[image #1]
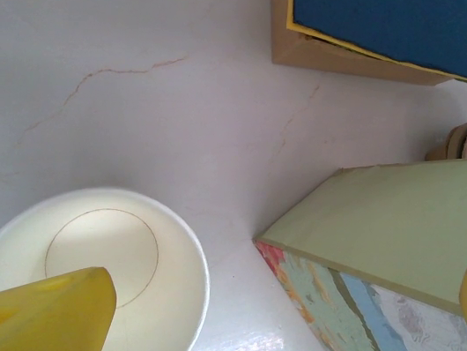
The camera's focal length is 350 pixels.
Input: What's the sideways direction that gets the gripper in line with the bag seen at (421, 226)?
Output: Right
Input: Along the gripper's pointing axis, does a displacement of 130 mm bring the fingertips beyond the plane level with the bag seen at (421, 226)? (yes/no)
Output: Yes
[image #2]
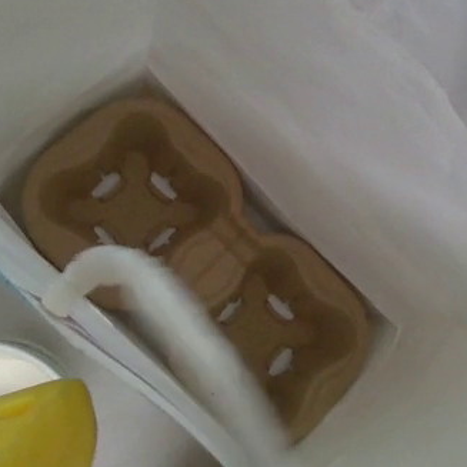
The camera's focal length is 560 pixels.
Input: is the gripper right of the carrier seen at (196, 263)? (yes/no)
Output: Yes
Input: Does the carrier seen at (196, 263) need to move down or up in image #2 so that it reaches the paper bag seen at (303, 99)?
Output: Up
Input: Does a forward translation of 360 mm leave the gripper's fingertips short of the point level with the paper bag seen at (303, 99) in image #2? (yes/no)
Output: No
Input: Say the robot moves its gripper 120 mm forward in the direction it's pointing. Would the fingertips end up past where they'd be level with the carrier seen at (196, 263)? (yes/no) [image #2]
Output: No
